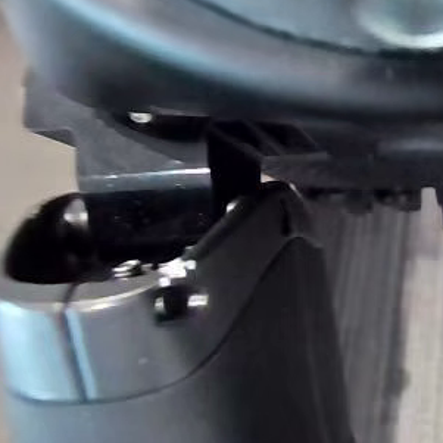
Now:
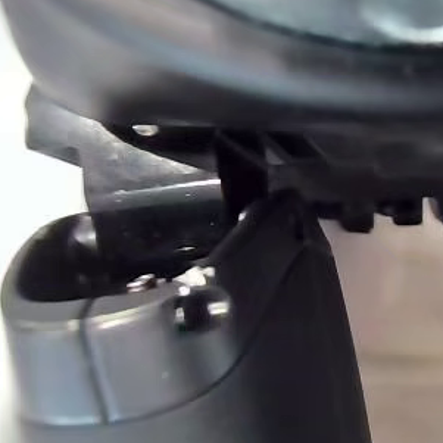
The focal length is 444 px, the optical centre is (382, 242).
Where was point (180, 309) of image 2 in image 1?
moved
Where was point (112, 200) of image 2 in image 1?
moved
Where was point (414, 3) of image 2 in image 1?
moved
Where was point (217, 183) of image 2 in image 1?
moved
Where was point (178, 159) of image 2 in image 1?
moved
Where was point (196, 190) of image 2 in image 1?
moved
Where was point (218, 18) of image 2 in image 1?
moved
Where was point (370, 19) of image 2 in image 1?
moved
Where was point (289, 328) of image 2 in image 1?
on the gripper
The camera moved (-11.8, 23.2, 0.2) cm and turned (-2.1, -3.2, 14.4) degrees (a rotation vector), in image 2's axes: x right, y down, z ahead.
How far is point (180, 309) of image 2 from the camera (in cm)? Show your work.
Match in image 1: it moved, so can't triangulate
Depth ≈ 4.7 cm
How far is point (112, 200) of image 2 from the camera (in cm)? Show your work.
Match in image 1: it moved, so can't triangulate
Depth ≈ 6.1 cm
